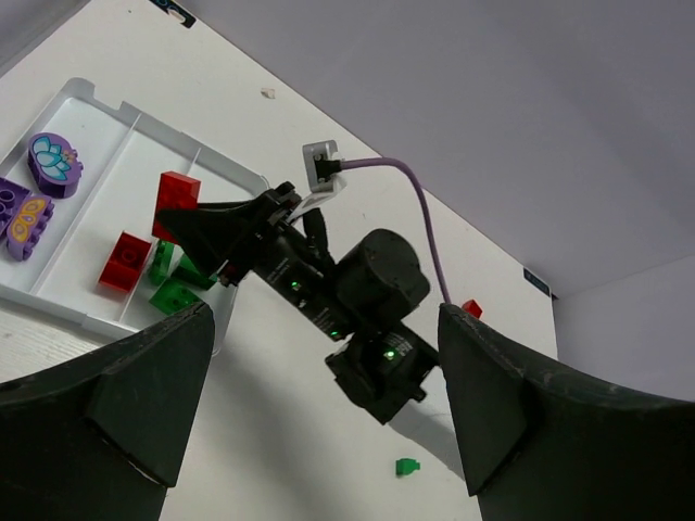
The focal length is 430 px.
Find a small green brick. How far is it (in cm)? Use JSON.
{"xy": [172, 297], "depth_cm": 47.5}
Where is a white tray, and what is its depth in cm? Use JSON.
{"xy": [124, 147], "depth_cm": 52.7}
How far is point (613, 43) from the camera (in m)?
0.607
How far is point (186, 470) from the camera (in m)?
0.438
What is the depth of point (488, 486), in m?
0.098
